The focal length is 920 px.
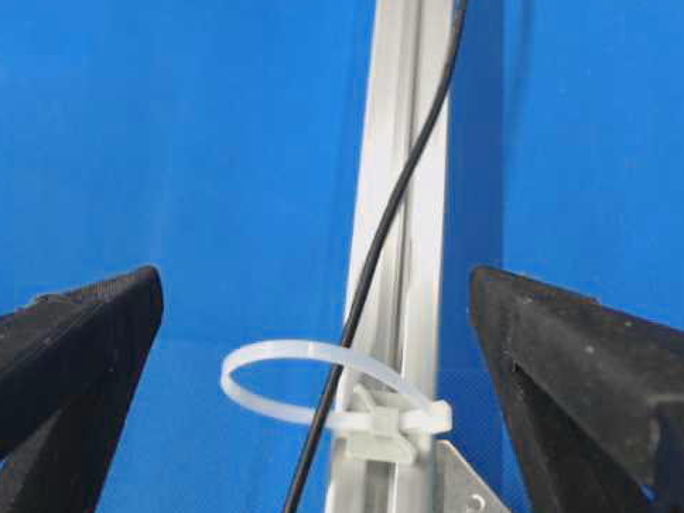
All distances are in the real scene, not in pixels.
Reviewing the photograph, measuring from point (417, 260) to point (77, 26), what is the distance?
188 millimetres

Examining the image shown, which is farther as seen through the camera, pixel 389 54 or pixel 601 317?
pixel 389 54

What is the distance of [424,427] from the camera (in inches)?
10.07

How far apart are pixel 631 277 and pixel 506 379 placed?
7.60 inches

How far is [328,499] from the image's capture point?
256 millimetres

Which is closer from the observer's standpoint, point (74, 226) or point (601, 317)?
point (601, 317)

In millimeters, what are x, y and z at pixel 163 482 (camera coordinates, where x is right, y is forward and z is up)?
(-56, 285, -70)

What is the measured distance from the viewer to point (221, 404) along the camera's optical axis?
0.298 metres

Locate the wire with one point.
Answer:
(393,205)

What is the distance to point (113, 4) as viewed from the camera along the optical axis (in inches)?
15.24

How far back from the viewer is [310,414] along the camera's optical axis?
0.258 m

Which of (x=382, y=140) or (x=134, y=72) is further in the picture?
(x=134, y=72)

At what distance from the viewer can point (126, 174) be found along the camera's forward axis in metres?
0.345

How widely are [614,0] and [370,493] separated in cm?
23.8

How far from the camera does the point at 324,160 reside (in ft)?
1.136

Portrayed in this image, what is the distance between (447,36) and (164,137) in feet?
0.373

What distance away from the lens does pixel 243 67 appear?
368 mm

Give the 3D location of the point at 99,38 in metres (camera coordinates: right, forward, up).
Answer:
(-0.100, 0.378, 0.090)
